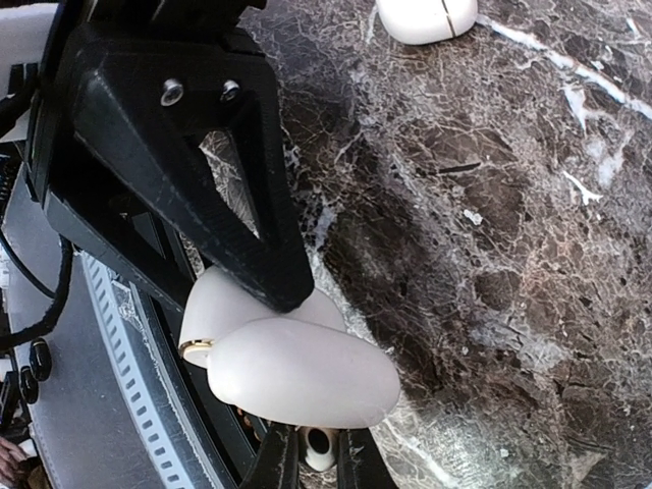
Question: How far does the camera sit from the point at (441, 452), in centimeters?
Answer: I'd estimate 12.1 cm.

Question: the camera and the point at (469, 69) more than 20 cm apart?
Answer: no

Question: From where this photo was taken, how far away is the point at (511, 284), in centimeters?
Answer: Its depth is about 11.6 cm.

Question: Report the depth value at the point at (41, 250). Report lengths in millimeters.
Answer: I'd say 343 mm.

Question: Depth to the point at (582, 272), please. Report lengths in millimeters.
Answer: Estimated at 102 mm.

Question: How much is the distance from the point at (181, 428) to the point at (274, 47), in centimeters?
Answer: ~24.1 cm

